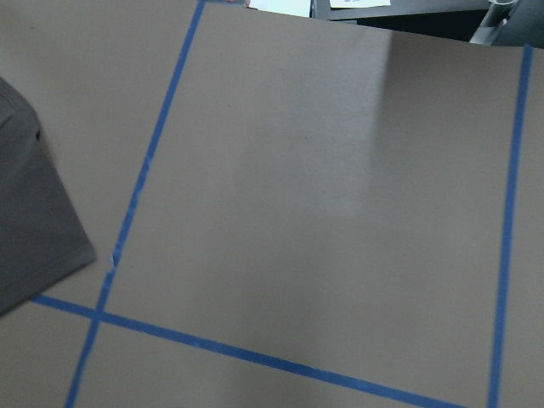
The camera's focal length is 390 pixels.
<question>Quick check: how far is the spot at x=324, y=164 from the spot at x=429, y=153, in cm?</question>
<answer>12 centimeters.</answer>
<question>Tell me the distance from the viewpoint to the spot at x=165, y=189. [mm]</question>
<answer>447 millimeters.</answer>
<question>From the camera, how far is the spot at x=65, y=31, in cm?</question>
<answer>51 centimeters.</answer>
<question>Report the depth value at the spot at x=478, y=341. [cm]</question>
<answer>38 centimeters.</answer>
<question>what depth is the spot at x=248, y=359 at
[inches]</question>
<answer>15 inches.</answer>
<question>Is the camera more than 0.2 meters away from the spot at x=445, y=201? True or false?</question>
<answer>True.</answer>
